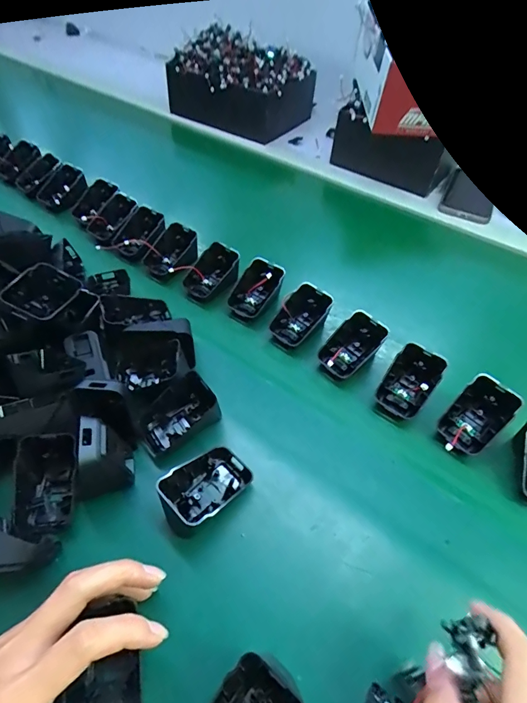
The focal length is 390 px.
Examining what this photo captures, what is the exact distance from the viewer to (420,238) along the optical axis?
71.2 centimetres

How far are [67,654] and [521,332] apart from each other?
84.3 cm

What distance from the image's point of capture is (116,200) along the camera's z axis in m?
0.519

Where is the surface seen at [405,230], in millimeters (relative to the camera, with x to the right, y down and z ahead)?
(252, -215, 701)

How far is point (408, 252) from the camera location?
727mm

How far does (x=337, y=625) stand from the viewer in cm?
26.6

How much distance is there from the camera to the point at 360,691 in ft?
0.797

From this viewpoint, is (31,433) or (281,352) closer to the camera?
(31,433)

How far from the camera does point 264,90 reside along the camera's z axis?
0.655m

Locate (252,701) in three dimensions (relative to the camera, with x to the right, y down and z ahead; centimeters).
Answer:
(-0.7, 20.8, 23.4)

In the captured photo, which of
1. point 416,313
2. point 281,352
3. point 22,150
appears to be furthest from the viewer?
point 416,313

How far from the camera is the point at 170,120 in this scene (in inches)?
29.90

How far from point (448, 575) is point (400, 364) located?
0.576 feet

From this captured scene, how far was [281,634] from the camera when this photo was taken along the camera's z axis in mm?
264

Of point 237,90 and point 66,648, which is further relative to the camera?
point 237,90

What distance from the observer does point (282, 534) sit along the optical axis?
0.299 m

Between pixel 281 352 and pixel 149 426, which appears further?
pixel 281 352

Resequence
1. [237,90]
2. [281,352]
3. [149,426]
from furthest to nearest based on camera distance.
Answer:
[237,90] → [281,352] → [149,426]

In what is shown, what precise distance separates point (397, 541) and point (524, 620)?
0.300 ft

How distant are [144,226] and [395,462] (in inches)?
15.42

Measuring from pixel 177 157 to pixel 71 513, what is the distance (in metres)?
0.889

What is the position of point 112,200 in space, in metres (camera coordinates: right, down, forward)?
(-0.199, -0.199, 0.520)

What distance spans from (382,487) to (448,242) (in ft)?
1.821
